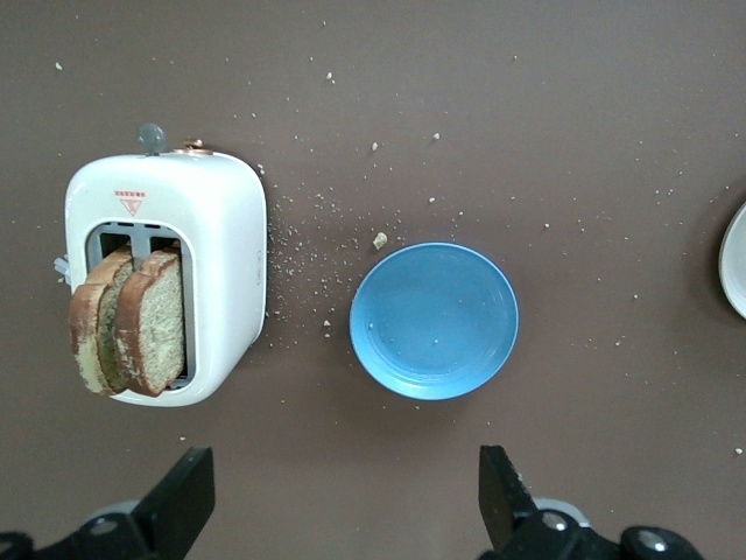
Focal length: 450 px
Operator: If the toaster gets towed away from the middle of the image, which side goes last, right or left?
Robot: right
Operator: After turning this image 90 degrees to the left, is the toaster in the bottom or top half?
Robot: bottom
